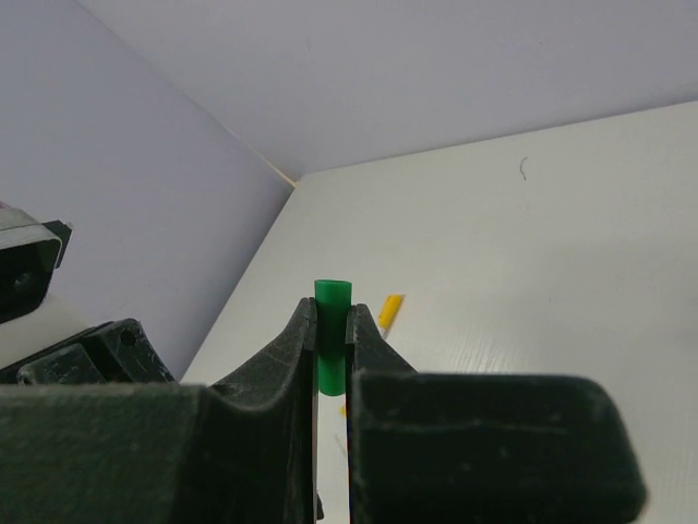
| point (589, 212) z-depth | 15 inches |
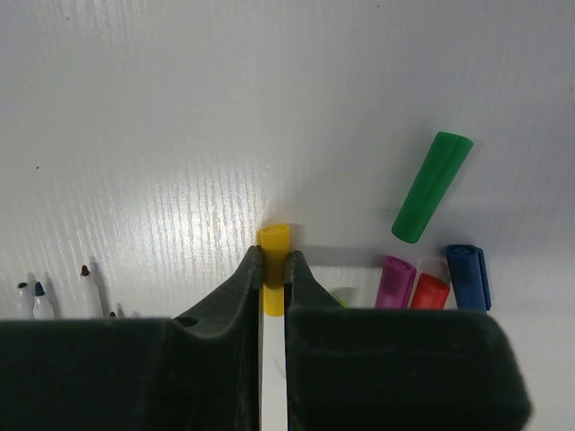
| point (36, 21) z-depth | 5 inches |
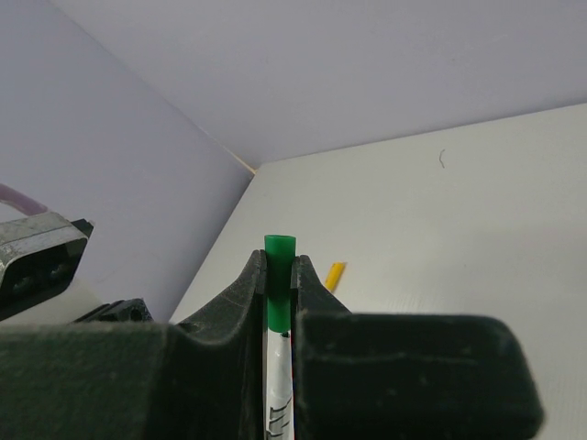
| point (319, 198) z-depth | 25 inches |
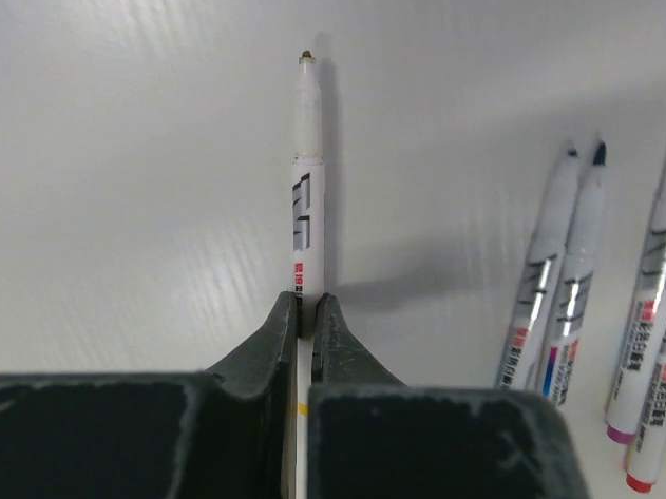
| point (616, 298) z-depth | 6 inches |
